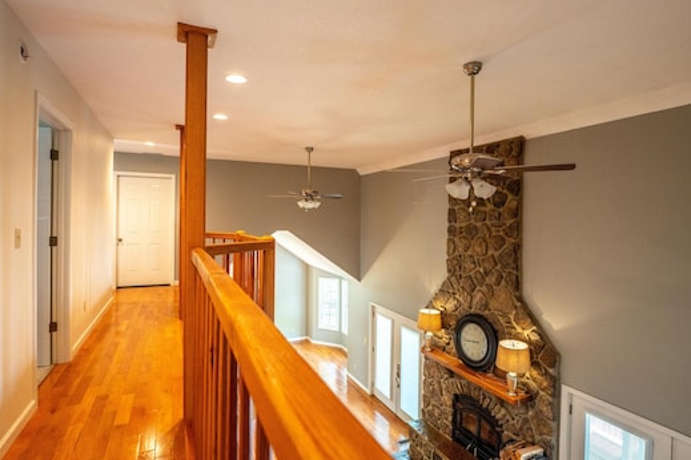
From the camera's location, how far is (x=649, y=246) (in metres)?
3.19

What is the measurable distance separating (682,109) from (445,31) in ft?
7.51

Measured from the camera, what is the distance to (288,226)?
285 inches

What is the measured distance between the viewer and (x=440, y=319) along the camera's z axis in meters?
5.44

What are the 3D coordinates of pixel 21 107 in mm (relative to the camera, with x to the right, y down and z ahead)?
(-1809, -689, 2010)

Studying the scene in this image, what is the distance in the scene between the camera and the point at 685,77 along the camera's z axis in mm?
2745

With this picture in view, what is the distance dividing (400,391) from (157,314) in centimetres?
459

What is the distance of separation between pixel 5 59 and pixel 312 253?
21.8ft

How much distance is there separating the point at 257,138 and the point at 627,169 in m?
4.16

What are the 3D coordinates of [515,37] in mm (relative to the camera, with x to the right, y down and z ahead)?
(996, -1128, 2147)

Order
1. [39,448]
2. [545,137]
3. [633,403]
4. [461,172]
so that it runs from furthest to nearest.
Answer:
1. [545,137]
2. [633,403]
3. [461,172]
4. [39,448]

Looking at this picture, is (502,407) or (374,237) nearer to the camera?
(502,407)

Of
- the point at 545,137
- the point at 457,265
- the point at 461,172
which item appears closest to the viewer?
the point at 461,172

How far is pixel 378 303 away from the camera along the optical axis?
7.31 m

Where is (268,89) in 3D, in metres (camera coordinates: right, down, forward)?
(-0.66, -1.19, 3.07)

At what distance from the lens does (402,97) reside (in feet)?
10.6

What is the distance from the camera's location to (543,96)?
126 inches

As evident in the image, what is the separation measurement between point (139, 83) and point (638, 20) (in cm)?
339

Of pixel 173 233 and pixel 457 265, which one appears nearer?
pixel 457 265

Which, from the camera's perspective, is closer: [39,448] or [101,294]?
[39,448]

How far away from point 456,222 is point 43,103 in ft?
15.2

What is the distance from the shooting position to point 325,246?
300 inches

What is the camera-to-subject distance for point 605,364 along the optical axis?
3.54 metres
